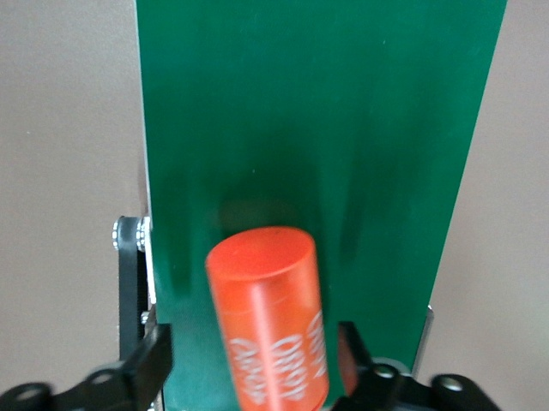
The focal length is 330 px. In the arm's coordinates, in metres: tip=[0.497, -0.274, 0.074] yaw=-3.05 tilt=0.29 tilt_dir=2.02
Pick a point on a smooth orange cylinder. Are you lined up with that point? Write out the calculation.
Smooth orange cylinder: at (262, 270)
Going straight down, the gripper lands at: (256, 334)
Error right in the image ~ 0.004 m
Error up in the image ~ 0.050 m
Image right, in the arm's axes = (cos(yaw), sin(yaw)) = (cos(-3.05), sin(-3.05)) = (-0.996, -0.091)
Image up, in the arm's axes = (-sin(yaw), cos(yaw)) = (0.091, -0.996)
Move = error right * image right + error up * image up = 0.004 * (-0.996, -0.091) + 0.050 * (0.091, -0.996) = (0.001, -0.050) m
New position = tip + move = (0.497, -0.274) + (0.001, -0.050) = (0.498, -0.324) m
Length of the move = sqrt(0.001**2 + (-0.050)**2) = 0.050 m
Lined up (within 0.02 m)? 0.050 >= 0.02, so no
